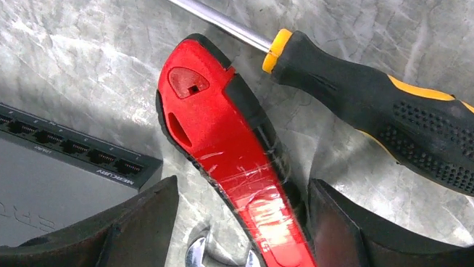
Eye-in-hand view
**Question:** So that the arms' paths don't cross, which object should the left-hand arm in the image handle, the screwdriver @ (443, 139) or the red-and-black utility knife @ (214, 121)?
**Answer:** the red-and-black utility knife

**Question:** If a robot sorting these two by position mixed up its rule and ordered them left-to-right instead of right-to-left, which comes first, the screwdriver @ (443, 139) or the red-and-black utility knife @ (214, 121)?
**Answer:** the red-and-black utility knife

